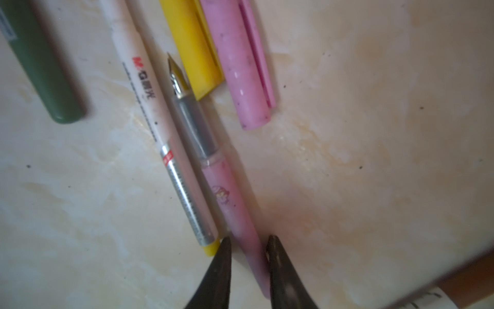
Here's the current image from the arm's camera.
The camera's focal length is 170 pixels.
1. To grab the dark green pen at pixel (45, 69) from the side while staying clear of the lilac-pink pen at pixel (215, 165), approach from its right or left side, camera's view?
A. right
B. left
B
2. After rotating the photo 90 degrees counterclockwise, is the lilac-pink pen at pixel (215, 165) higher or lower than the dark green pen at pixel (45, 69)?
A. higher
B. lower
A
